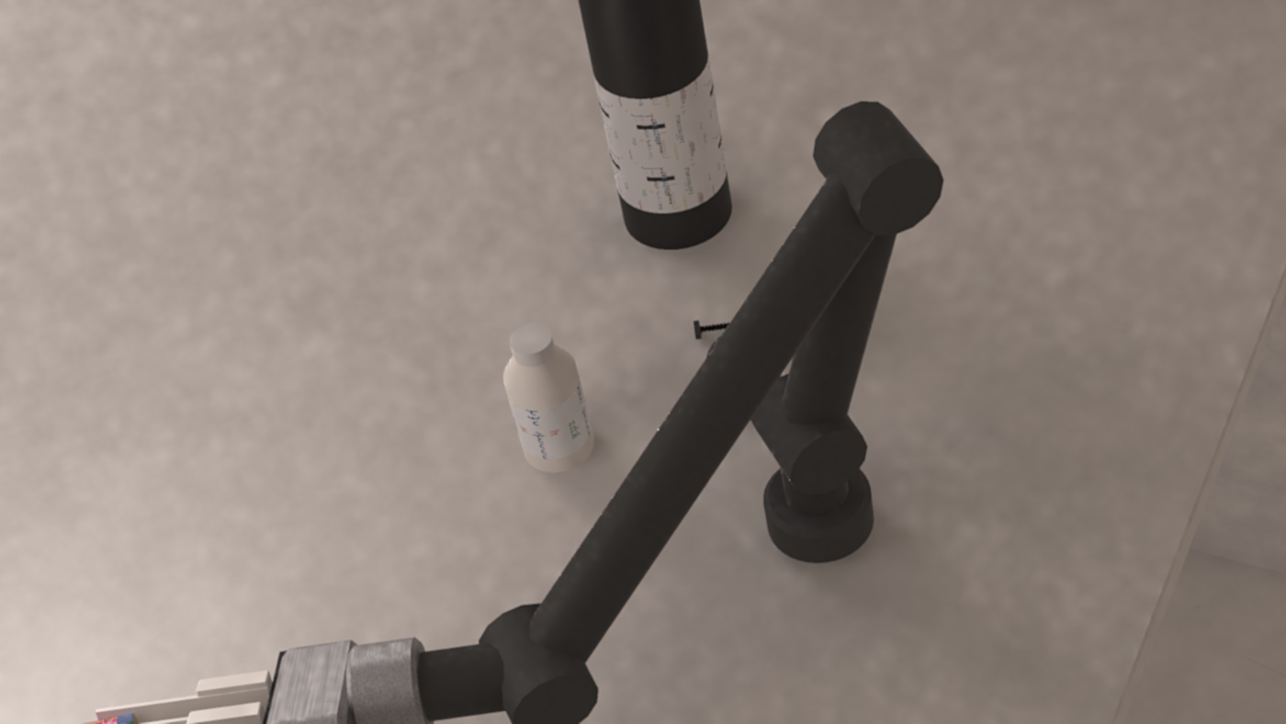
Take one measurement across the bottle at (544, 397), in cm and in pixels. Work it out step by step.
Physical span ≈ 5.2 cm
Edges: (510, 406), (582, 388)
Apparent span = √((582 − 510)² + (406 − 388)²) = 74 px
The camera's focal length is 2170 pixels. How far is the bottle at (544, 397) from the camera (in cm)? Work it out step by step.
Distance = focal length × physical span / apparent span = 2170 × 5.2 / 74 = 152.5 cm
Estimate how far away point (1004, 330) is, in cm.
160.3
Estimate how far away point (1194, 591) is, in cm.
242.0
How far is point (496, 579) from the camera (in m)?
1.511
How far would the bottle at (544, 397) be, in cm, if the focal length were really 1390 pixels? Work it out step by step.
Distance = focal length × physical span / apparent span = 1390 × 5.2 / 74 = 97.7 cm
